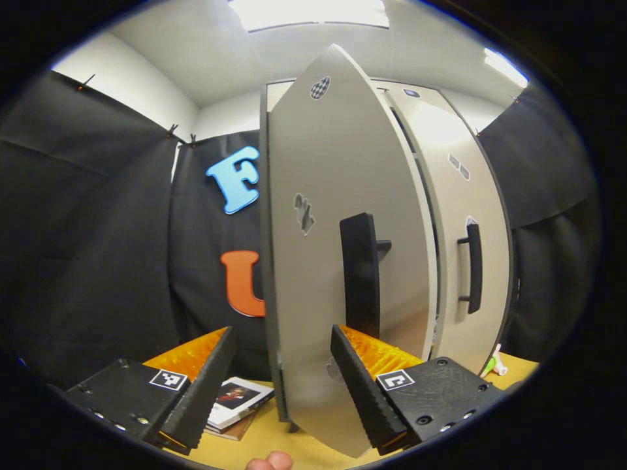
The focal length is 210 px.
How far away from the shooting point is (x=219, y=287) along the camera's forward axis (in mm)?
680

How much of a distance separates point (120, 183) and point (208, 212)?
38.4cm

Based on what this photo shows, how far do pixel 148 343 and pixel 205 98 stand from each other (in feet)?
6.28

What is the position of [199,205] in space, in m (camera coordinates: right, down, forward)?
(-0.457, -0.140, 0.746)

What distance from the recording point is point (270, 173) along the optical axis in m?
0.34

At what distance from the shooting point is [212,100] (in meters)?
1.25

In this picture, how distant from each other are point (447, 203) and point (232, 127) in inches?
56.67

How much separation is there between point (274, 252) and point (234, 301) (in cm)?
48.9

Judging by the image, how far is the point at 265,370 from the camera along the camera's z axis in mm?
626

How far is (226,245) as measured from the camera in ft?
2.38

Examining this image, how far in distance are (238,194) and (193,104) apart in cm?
132.7

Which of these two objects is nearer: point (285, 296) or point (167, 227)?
point (285, 296)

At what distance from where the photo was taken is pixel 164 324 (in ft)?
1.84

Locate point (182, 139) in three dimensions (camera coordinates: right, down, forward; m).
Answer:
(-0.664, -0.578, 0.824)

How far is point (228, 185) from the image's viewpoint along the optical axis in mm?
781

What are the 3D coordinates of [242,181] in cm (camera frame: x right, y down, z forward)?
(-28.3, -24.7, 78.5)

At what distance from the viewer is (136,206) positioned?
1.766ft

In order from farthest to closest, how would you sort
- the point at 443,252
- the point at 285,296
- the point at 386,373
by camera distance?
the point at 285,296, the point at 443,252, the point at 386,373

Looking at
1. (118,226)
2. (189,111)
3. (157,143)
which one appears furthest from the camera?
(189,111)

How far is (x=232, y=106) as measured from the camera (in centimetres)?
122.7

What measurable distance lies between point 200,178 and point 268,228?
67.4 cm

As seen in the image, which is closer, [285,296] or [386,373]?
[386,373]

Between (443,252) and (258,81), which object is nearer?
(443,252)
